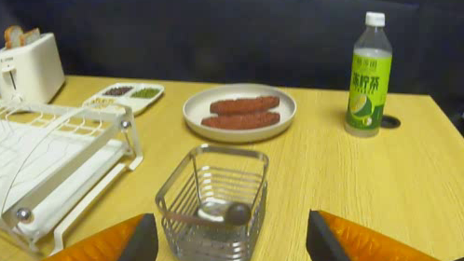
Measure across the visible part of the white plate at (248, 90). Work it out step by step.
Real span ~ 19.6 cm
Edges: (184, 113), (294, 113)
Apparent span = 294 - 184 = 110 px
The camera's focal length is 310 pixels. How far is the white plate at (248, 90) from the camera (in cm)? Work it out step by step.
Depth = focal length * real span / apparent span = 310 * 19.6 / 110 = 55.2 cm
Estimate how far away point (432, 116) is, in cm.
48.6
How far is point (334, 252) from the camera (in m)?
0.098
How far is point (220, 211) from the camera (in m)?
0.283
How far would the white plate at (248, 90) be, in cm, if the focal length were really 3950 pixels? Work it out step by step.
Depth = focal length * real span / apparent span = 3950 * 19.6 / 110 = 703.8 cm
